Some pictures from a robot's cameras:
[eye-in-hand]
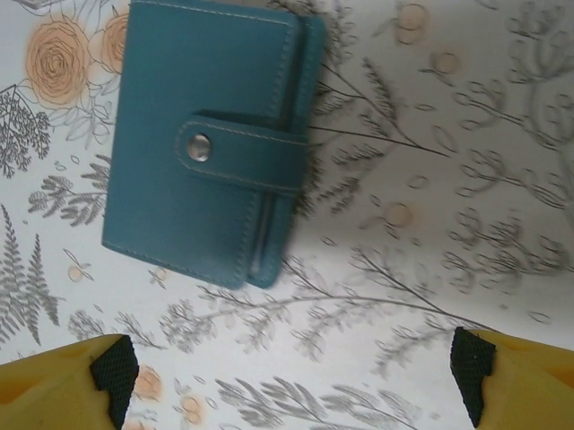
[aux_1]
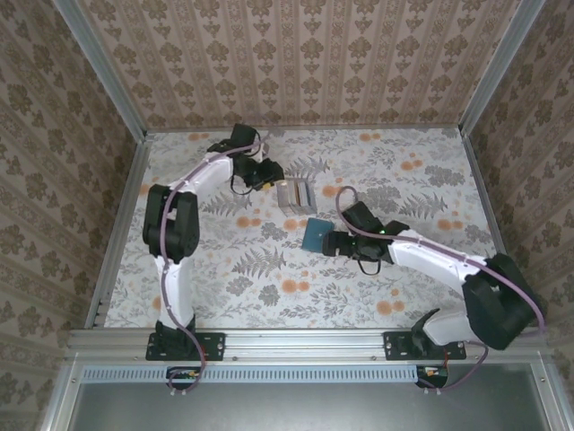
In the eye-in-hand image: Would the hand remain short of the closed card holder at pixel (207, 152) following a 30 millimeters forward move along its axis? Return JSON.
{"estimate": true}
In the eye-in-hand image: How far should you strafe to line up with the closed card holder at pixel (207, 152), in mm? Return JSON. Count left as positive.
{"left_mm": 30}
